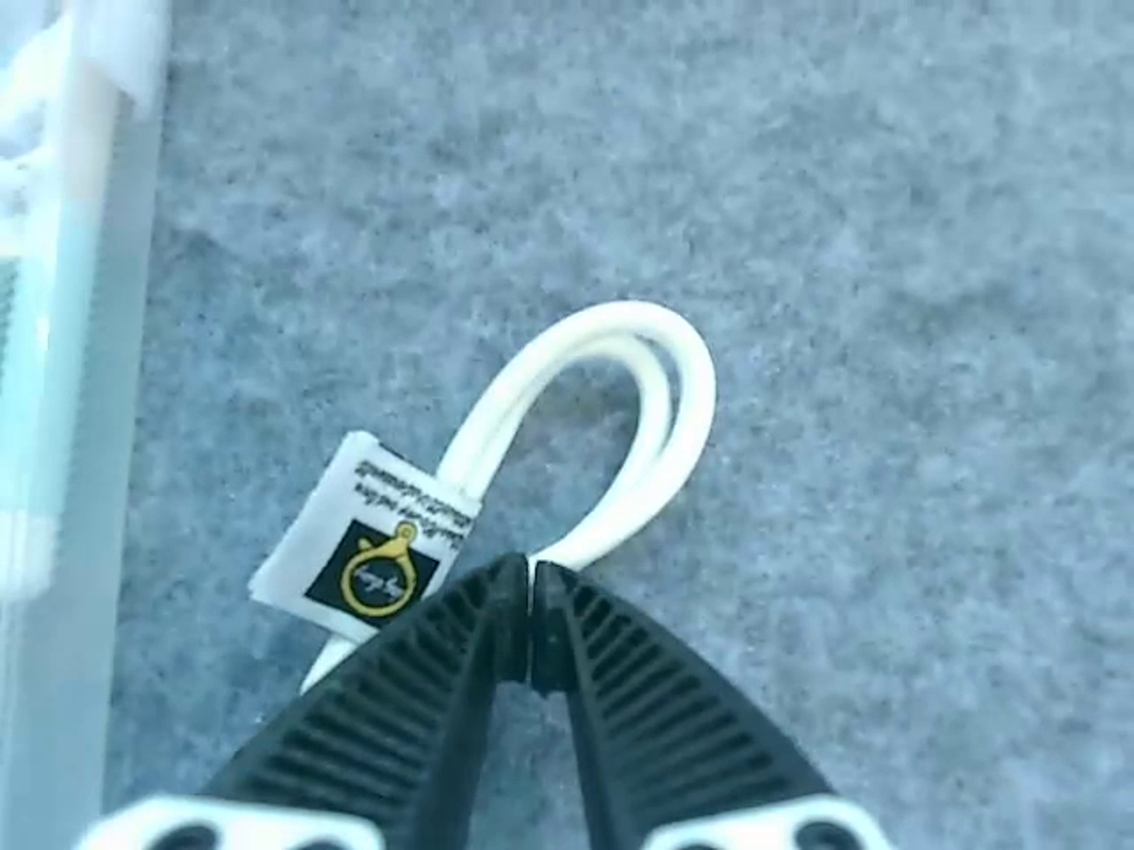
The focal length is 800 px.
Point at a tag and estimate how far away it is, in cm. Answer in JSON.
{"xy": [372, 544], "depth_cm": 12.0}
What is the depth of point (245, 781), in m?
0.082
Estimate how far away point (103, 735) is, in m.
0.132
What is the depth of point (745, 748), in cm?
8.8
